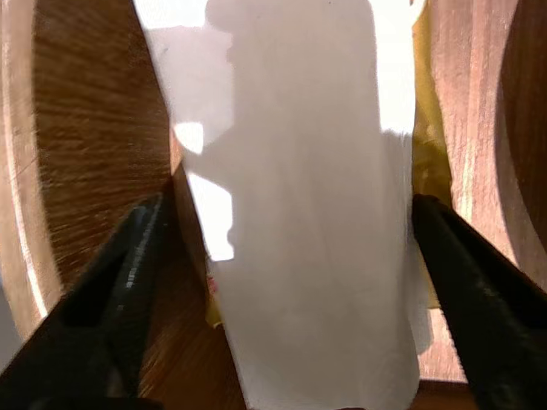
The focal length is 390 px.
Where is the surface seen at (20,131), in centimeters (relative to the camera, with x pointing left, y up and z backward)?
(7.2, 2.1, -10.5)

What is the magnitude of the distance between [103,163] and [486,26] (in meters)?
0.170

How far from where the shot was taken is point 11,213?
0.346 ft

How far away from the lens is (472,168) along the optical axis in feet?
0.593

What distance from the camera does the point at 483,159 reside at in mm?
180

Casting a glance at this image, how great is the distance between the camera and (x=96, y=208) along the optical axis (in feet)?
0.437

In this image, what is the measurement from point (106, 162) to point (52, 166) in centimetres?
2.7

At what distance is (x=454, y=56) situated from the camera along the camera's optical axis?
0.176 metres

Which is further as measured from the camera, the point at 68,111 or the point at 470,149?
the point at 470,149

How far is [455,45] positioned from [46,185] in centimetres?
17.2

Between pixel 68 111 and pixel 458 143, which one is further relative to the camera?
pixel 458 143

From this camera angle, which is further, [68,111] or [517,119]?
[517,119]

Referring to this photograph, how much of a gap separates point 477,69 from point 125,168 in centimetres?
15.7

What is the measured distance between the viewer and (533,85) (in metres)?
0.175

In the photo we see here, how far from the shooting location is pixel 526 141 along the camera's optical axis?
0.584 ft

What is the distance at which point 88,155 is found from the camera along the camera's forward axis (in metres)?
0.131

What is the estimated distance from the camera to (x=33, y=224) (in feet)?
0.353

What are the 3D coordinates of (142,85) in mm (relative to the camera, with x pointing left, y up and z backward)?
(56, 51, -162)

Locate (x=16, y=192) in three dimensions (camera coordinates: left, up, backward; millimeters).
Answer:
(74, 4, -106)

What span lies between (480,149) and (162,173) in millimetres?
146

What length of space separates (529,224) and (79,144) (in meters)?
0.191
